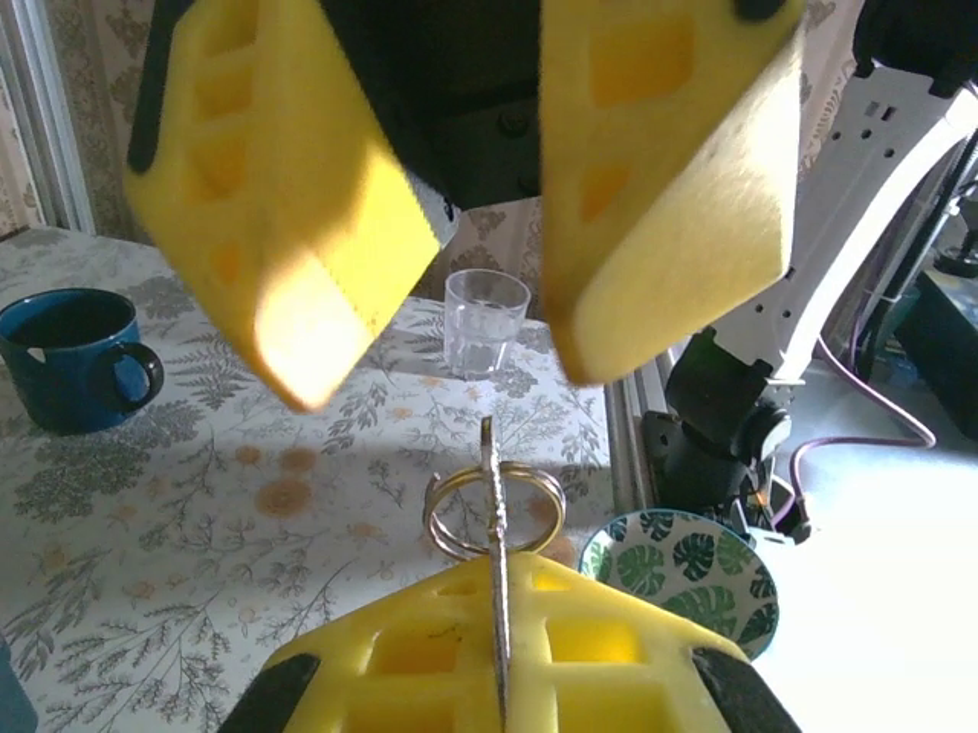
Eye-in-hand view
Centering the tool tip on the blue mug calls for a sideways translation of 30.2 cm left.
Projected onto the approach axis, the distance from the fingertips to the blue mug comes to 30.6 cm.
